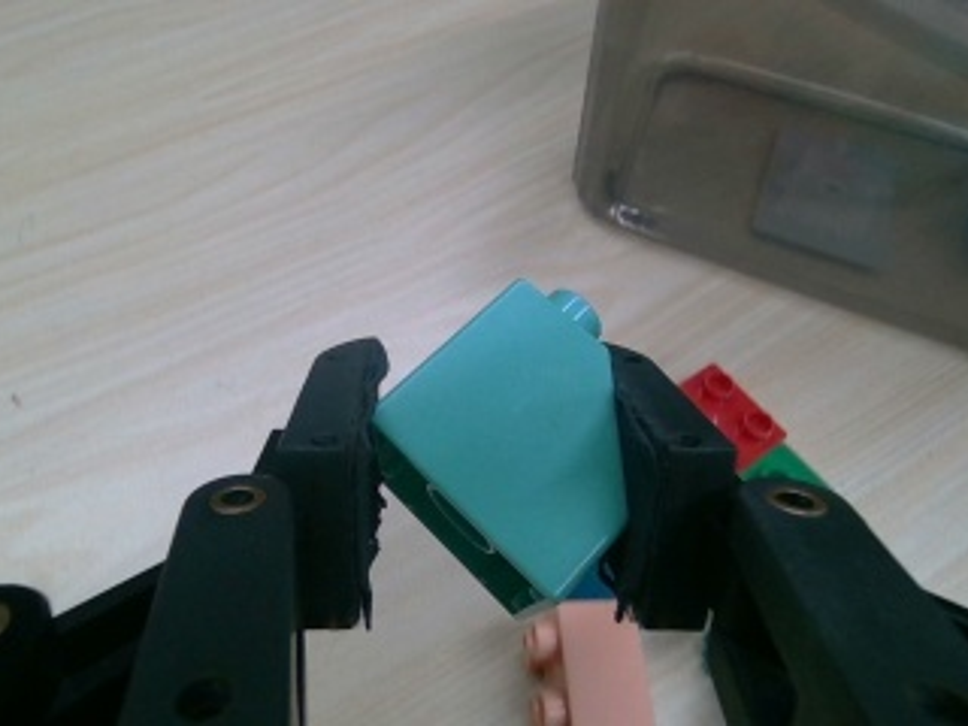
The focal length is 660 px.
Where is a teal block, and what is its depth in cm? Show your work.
Position in the image: (497, 418)
Opposite edges: (445, 347), (614, 537)
Size in the image = √((614 − 445)² + (537 − 347)²) = 254 px
True size ≈ 3.4 cm
Depth = focal length × true size ÷ size in the image = 660 × 3.4 ÷ 254 = 8.8 cm
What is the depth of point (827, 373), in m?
0.23
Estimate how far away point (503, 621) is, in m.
0.19
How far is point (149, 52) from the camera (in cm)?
32.6
